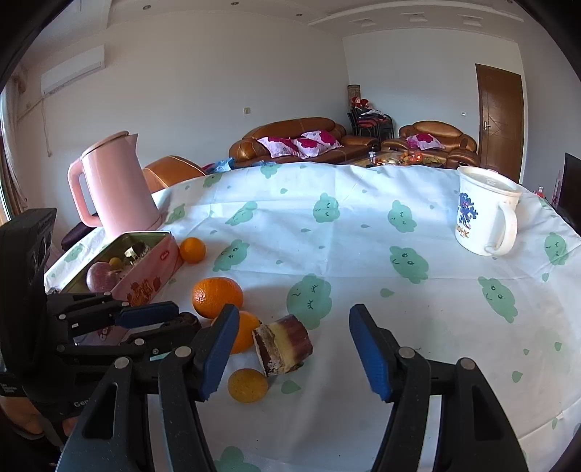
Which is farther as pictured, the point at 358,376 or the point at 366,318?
the point at 358,376

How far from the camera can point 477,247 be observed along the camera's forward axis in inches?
8.37

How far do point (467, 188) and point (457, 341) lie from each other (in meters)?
0.180

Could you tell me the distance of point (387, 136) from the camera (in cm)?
344.4

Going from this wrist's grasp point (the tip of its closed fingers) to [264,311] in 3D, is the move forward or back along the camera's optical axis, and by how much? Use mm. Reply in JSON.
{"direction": "forward", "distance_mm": 72}

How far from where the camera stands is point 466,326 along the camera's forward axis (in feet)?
0.473

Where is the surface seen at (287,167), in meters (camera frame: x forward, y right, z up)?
(0.399, -0.012, 0.154)

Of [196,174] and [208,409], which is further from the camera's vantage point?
[196,174]

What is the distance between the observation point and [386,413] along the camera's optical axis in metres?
0.108

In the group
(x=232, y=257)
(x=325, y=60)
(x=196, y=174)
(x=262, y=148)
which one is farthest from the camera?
(x=325, y=60)

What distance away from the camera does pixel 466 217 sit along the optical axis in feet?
0.710

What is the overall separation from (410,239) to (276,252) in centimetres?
17.6

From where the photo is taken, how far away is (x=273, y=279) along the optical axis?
9.34 inches

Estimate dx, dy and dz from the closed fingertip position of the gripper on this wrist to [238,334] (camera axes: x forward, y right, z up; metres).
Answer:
(0.027, -0.042, -0.027)

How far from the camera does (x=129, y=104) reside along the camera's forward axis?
1500 millimetres

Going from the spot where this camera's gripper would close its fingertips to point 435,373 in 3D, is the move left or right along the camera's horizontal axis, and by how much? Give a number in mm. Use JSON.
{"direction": "right", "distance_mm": 52}

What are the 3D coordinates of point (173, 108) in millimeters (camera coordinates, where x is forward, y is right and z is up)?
(1878, -1358, 1601)

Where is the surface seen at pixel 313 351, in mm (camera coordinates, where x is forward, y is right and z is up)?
(160, 15, -79)

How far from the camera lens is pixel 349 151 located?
271.1cm

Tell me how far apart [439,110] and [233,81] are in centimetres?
331.8

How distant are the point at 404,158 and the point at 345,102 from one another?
2834 mm

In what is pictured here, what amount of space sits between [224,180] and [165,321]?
1.123ft

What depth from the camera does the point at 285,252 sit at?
277 millimetres

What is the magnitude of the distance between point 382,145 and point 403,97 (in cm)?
132.2

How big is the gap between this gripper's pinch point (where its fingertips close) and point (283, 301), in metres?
0.083

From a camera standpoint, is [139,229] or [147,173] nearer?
[139,229]

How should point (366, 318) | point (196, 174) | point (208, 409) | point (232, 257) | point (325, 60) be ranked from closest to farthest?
1. point (366, 318)
2. point (208, 409)
3. point (232, 257)
4. point (196, 174)
5. point (325, 60)
